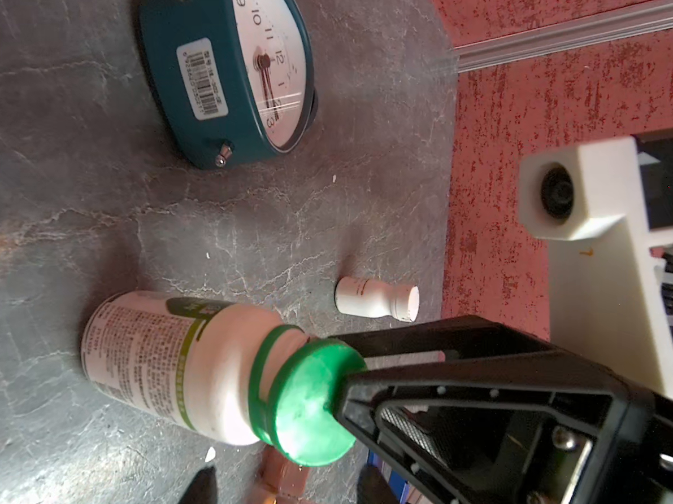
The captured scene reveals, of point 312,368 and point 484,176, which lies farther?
point 484,176

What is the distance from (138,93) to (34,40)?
47mm

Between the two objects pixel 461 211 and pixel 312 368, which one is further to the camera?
pixel 461 211

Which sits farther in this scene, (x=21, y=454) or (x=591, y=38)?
(x=591, y=38)

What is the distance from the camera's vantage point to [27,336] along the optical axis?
0.460 feet

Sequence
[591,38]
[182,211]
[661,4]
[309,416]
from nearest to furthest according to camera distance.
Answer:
[309,416], [182,211], [661,4], [591,38]

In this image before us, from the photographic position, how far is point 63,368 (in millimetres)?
153

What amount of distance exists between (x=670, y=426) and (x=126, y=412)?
0.705 feet

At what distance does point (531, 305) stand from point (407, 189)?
375mm

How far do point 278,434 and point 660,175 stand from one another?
148 millimetres

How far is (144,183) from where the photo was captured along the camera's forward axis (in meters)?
0.19

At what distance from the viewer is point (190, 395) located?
12.6 cm

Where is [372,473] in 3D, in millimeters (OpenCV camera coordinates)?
(8, 48, 88)

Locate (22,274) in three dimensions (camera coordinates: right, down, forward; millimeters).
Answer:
(-127, 8, 138)

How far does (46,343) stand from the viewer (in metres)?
0.15

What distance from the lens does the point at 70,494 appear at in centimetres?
15.6

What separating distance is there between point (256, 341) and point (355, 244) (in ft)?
0.94

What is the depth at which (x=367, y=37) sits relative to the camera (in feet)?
1.36

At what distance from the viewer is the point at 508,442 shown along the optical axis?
0.454 ft

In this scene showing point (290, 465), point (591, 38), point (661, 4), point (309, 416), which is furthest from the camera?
point (591, 38)

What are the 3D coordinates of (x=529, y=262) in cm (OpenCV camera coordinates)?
(34.8, 2.0, 75.8)

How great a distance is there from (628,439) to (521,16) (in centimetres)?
73.2

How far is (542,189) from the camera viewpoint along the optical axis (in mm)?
161
